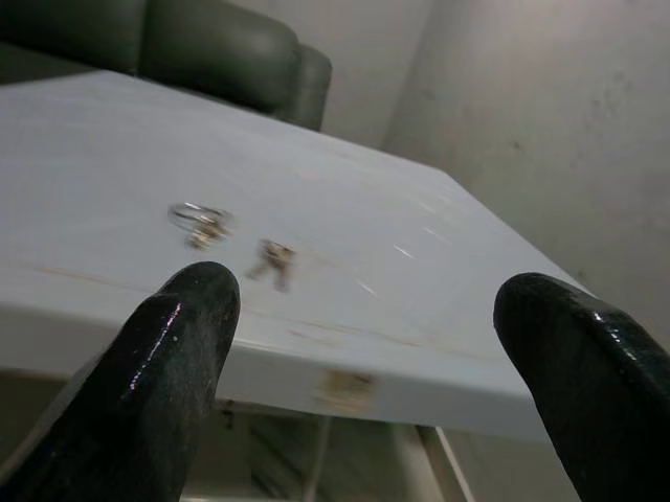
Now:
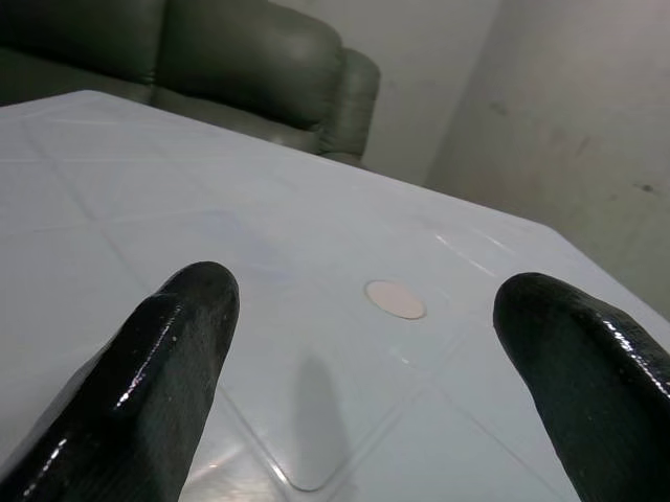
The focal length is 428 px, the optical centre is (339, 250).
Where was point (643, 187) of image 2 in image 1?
[513, 145]
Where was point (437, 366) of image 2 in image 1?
[300, 193]
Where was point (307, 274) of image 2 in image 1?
[239, 160]
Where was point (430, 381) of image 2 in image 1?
[293, 195]
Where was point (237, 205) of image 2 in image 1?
[202, 133]
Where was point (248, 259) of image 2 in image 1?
[206, 151]
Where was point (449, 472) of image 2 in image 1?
[287, 211]
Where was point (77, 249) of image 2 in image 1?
[119, 134]
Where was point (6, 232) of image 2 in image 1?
[85, 124]
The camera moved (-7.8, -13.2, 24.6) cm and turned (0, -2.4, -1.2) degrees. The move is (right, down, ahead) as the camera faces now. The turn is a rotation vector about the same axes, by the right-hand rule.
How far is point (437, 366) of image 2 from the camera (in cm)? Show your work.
Match in image 1: (300, 193)
Lens distortion: small
Without the rotation = (300, 193) rotated by (0, 2.4, 1.2) degrees = (319, 193)
Disparity in y = 193 − 366 = -173 px
Pixels from centre = 193 − 250 = -57 px
Depth = (focal length × move down − pixels from centre × move ahead) ÷ disparity = (428 × (-13.2) − (-57) × 24.6) ÷ (-173) = (-5649.6 − (-1402.2)) ÷ (-173) = -4247.4 ÷ (-173) = 24.6 cm
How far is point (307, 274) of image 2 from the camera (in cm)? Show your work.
Match in image 1: (239, 160)
Lens distortion: small
Without the rotation = (239, 160) rotated by (0, 2.4, 1.2) degrees = (260, 159)
Disparity in y = 159 − 274 = -115 px
Pixels from centre = 159 − 250 = -91 px
Depth = (focal length × move down − pixels from centre × move ahead) ÷ disparity = (428 × (-13.2) − (-91) × 24.6) ÷ (-115) = (-5649.6 − (-2238.6)) ÷ (-115) = -3411 ÷ (-115) = 29.7 cm
